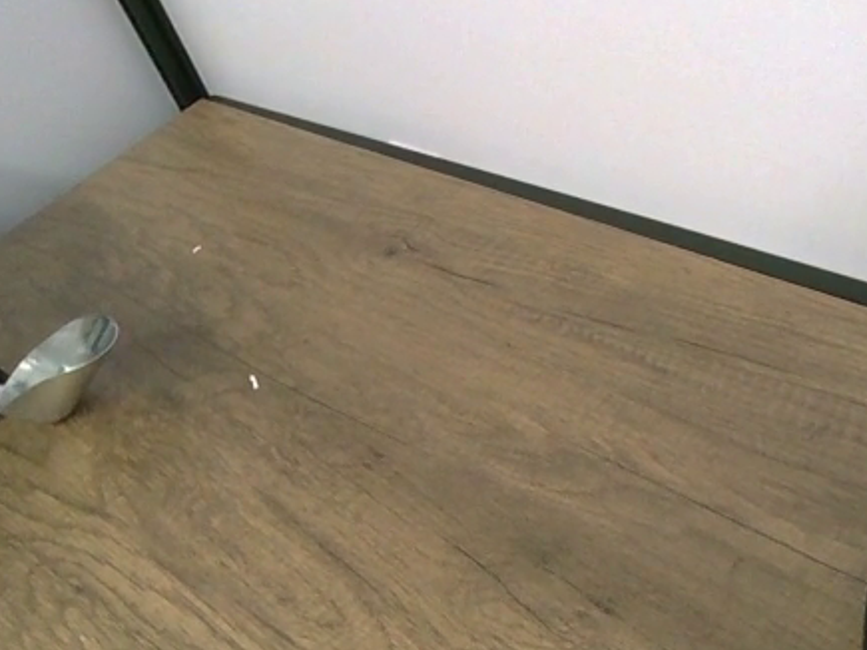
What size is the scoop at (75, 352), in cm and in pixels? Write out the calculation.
Real span ~ 9.1 cm
Edges: (20, 418), (106, 316)
Span in pixels = sqrt((106 - 20)**2 + (418 - 316)**2) = 133 px
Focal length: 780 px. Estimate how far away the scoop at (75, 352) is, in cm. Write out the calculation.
Distance = focal length * real span / span in pixels = 780 * 9.1 / 133 = 53.4 cm
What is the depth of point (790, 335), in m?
0.457
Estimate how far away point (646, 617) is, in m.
0.370
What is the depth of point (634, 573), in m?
0.385
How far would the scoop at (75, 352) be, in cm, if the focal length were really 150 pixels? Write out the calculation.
Distance = focal length * real span / span in pixels = 150 * 9.1 / 133 = 10.3 cm
